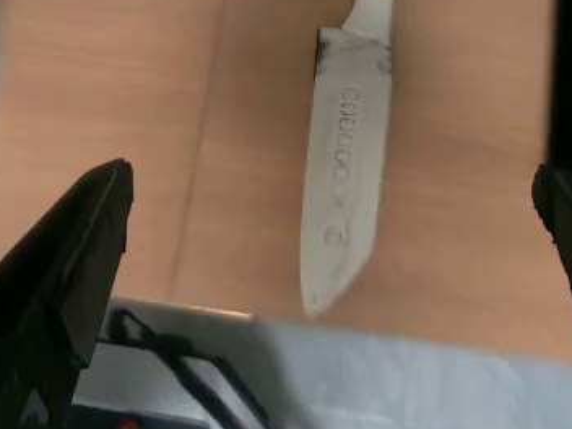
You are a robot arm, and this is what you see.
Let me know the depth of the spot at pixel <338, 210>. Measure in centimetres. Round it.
30 centimetres
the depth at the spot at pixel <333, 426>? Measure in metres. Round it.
1.05 metres
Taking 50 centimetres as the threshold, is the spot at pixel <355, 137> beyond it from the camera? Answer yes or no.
no
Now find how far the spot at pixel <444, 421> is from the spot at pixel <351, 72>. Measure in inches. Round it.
36 inches
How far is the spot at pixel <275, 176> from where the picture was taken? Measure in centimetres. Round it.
32 centimetres
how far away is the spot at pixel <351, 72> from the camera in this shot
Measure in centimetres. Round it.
31 centimetres
